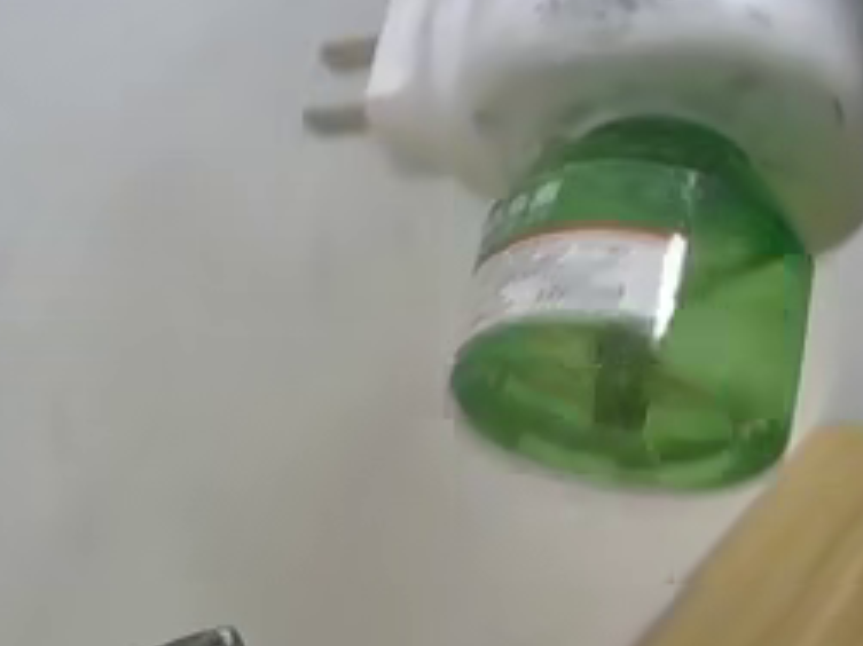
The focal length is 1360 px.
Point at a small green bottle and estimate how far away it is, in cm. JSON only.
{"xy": [644, 280], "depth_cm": 13.4}
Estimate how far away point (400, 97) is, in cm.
16.1
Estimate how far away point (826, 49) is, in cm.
14.1
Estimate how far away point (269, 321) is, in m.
0.300
